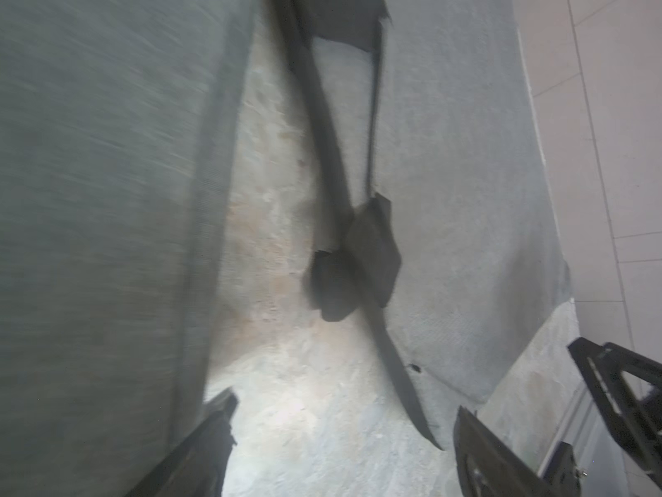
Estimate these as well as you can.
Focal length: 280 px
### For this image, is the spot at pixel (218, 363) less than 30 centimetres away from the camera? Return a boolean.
True

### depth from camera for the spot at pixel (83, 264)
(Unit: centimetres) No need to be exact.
10 centimetres

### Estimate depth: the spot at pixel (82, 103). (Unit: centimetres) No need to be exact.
10 centimetres

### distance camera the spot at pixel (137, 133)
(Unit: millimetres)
102 millimetres

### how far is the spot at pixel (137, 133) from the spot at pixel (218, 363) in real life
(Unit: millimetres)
95 millimetres

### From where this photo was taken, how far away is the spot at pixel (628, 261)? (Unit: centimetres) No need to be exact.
41 centimetres

